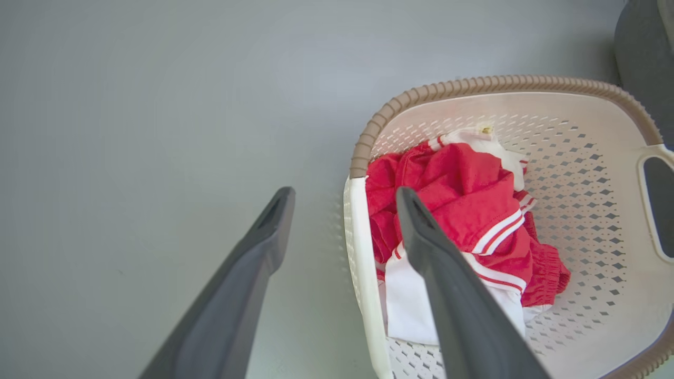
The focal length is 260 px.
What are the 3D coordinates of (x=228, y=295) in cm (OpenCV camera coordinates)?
(-2.7, 2.9, 6.5)

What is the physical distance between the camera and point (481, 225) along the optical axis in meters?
0.23

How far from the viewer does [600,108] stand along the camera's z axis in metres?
0.21

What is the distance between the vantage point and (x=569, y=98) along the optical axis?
21.1cm

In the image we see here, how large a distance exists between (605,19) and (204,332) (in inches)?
21.49

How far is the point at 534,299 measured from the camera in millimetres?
248

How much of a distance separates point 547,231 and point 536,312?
0.283 ft

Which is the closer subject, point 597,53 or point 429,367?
point 429,367

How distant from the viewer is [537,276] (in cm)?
25.0

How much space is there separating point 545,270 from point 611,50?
0.33 meters

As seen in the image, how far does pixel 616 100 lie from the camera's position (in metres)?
0.20

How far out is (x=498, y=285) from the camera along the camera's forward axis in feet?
0.75

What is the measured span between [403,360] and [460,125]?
212 millimetres

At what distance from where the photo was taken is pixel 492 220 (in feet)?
0.76

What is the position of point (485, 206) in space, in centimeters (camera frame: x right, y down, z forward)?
(13.5, 2.4, 23.1)

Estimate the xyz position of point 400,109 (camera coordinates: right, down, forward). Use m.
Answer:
(0.046, -0.050, 0.184)

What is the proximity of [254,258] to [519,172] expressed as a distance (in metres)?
0.31

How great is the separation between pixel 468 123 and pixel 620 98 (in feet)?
0.38

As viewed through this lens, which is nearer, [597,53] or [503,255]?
[503,255]

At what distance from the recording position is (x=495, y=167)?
250 millimetres
